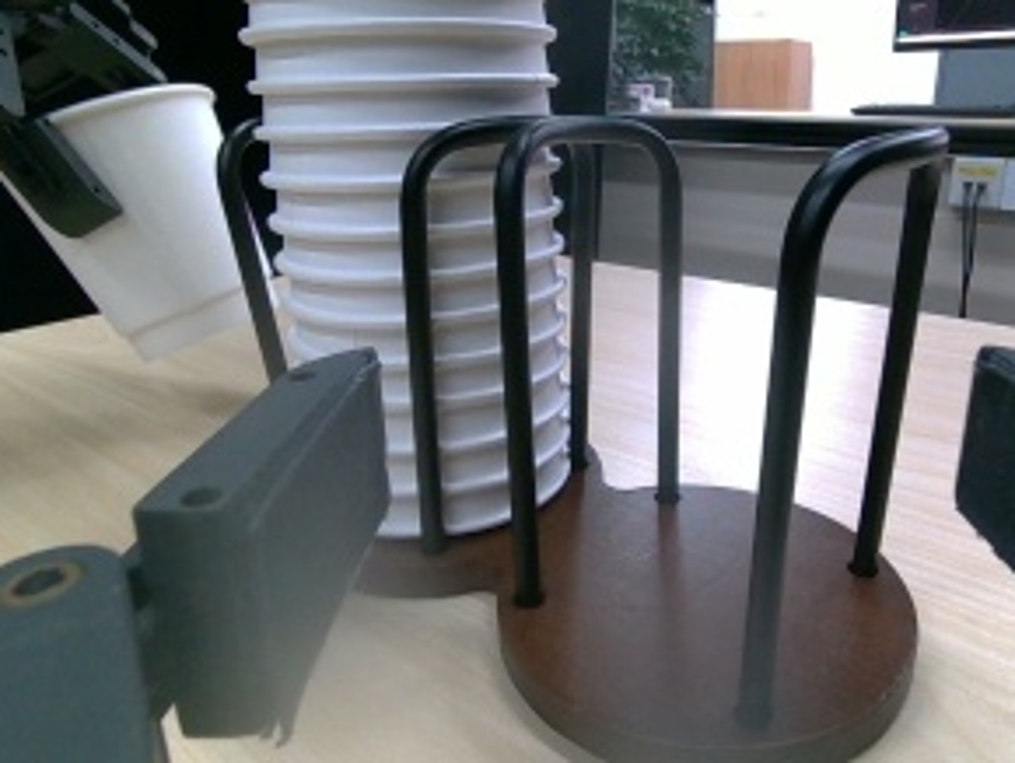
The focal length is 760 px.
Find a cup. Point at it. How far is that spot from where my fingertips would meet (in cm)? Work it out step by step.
Where the fingertips would meet: pixel (667, 386), depth ≈ 11.2 cm
Cup: pixel (152, 264), depth ≈ 29.3 cm
Ahead = object depth - fingertip depth = 29.3 - 11.2 = 18.1 cm
Right of the fingertips ≈ -18.5 cm
Down from the fingertips ≈ -3.7 cm
Straight-line distance = sqrt(ahead^2 + right^2 + down^2) = sqrt(18.1^2 + (-18.5)^2 + (-3.7)^2) = 26.1 cm
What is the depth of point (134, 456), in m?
0.30
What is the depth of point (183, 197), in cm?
29.5
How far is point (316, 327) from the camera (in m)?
0.21
